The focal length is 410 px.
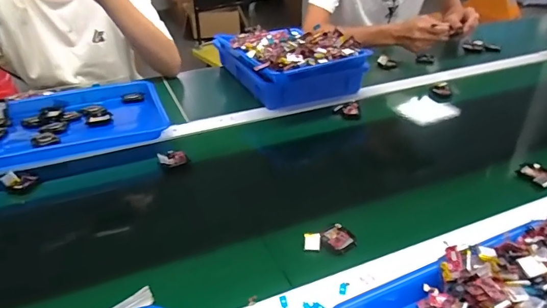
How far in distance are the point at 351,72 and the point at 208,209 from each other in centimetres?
49.0

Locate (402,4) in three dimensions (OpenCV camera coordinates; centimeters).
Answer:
(39.7, -46.0, 125.7)

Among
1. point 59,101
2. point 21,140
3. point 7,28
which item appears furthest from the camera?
point 7,28

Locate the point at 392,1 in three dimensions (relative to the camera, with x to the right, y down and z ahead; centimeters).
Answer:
(34.8, -44.8, 120.1)

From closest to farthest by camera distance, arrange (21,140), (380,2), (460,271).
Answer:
(460,271) → (21,140) → (380,2)

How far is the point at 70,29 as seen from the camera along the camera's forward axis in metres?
0.96

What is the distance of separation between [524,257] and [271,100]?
1.702 feet

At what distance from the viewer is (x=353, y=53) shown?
0.82 meters

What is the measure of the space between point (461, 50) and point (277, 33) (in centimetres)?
54.5

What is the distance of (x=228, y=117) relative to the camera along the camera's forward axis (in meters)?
0.80

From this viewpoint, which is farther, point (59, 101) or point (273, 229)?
point (273, 229)

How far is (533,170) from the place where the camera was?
2.031ft

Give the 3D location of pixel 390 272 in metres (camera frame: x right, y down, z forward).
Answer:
(0.130, 0.132, 0.456)

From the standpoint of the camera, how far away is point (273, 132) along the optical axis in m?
0.88

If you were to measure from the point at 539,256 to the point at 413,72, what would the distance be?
2.453 ft

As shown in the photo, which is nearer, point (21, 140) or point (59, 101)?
point (21, 140)

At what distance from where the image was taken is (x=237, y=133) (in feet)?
2.97

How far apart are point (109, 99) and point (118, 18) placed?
16.6cm

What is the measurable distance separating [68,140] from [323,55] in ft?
1.59

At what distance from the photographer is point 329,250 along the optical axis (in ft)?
1.62

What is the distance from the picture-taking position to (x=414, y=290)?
0.42 meters

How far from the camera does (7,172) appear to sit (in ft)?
1.97

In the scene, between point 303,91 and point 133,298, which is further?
point 303,91
